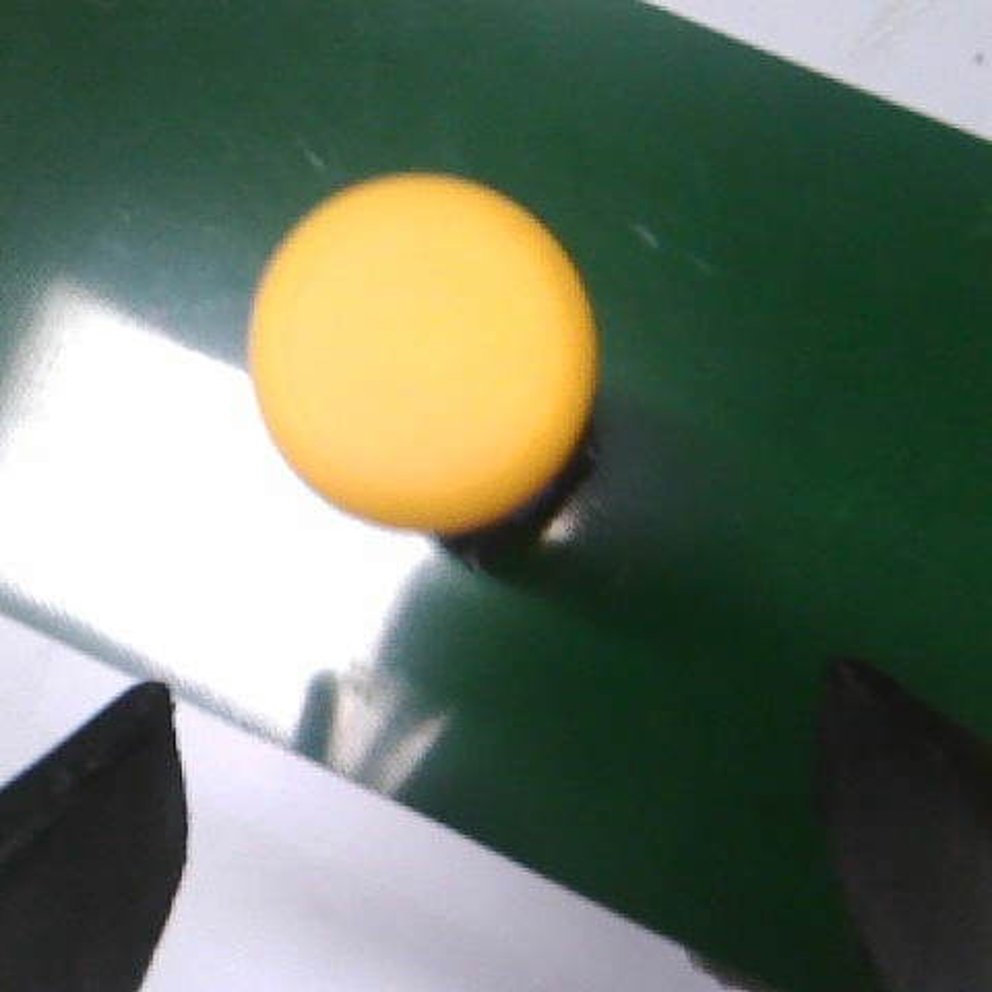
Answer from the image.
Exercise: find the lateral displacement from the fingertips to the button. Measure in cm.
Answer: Something like 0.8 centimetres to the left.
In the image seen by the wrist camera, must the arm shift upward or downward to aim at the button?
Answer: Up from the camera's view.
